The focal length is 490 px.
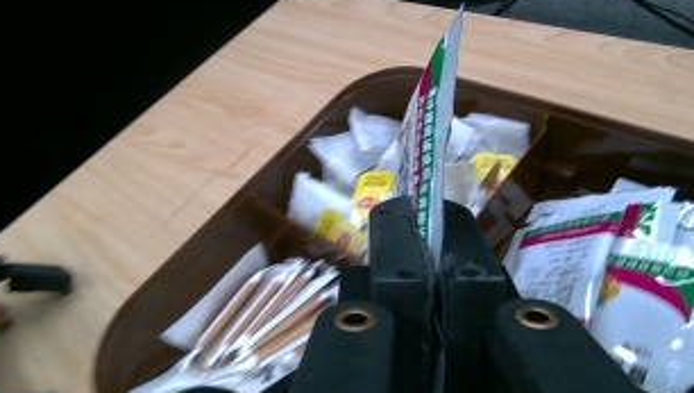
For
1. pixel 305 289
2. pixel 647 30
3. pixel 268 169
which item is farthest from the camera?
pixel 647 30

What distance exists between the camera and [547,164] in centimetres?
27.9

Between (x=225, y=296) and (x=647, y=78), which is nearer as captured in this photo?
(x=225, y=296)

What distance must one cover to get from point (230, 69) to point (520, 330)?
1.590 ft

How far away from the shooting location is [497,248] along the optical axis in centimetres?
26.4

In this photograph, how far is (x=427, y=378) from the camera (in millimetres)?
80

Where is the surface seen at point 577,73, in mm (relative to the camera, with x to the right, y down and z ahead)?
(169, -90, 352)

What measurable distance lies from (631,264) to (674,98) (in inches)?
6.60

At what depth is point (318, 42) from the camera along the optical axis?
19.21 inches

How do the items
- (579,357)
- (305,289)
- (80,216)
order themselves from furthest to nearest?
1. (80,216)
2. (305,289)
3. (579,357)

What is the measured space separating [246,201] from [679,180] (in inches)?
9.04

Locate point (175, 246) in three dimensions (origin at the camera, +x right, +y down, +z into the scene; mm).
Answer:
(-126, 37, 371)

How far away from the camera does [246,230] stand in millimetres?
296

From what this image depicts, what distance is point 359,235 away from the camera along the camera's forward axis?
0.269m

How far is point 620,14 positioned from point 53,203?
153.1 centimetres

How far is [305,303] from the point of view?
0.252 metres

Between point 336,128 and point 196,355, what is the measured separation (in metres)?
0.157

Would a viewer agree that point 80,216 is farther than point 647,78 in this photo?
Yes

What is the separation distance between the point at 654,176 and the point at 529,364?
22.7 centimetres

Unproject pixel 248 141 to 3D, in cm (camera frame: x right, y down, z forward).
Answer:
(-8.2, -4.6, 42.2)

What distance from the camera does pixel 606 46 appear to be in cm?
36.1

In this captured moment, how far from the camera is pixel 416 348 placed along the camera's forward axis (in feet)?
0.254

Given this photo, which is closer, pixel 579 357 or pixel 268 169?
pixel 579 357
